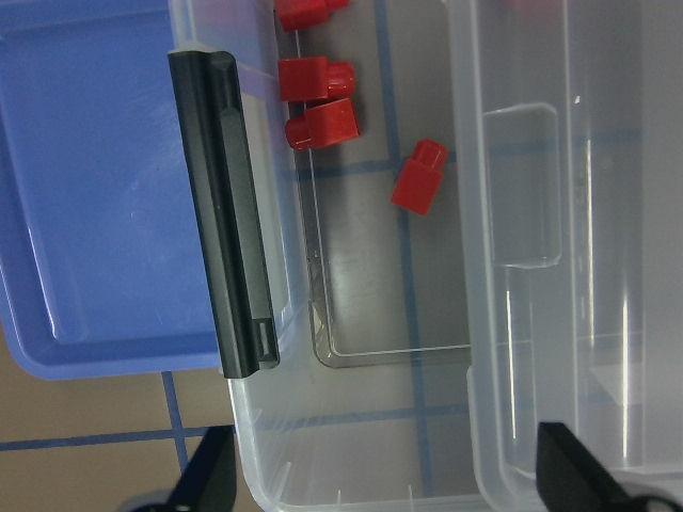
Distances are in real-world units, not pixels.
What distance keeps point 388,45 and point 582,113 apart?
0.17 metres

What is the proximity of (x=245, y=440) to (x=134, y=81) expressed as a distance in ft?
1.01

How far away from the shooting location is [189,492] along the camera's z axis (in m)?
0.11

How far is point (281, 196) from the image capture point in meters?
0.41

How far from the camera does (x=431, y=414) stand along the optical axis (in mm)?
470

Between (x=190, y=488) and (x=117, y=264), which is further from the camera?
(x=117, y=264)

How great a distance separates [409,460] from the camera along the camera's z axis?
0.48 m

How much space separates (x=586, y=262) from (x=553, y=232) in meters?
0.04

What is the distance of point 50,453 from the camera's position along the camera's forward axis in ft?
1.63

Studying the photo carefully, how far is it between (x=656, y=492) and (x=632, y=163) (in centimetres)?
25.6

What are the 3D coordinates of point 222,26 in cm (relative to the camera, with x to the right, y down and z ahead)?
(-7.0, -13.4, 28.6)

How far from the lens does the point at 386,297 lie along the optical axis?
0.45 meters

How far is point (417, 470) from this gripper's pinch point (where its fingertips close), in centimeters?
36.0

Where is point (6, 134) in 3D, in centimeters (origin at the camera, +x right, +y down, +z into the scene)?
(-29.4, -10.7, 42.9)

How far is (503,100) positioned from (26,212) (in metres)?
0.43

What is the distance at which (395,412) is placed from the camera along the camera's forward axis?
47.0 cm

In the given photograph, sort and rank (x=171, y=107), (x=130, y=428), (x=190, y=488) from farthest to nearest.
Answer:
(x=130, y=428) → (x=171, y=107) → (x=190, y=488)

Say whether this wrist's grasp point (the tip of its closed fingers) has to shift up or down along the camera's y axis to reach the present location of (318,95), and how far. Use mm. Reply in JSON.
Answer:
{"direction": "up", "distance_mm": 182}

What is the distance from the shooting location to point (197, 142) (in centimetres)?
25.3

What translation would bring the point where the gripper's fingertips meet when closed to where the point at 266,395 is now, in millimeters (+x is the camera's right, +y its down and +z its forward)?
(-60, 27, 143)

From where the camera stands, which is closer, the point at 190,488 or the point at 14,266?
the point at 190,488

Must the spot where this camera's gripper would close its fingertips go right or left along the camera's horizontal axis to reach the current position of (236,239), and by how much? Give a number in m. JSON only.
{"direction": "left", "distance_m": 0.071}

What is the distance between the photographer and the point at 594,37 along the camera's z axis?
398 millimetres

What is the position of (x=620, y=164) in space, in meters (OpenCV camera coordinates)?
(0.233, -0.079, 0.418)

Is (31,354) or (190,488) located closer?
(190,488)

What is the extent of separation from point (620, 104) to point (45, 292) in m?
0.53

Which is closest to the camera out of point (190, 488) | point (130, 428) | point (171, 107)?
point (190, 488)
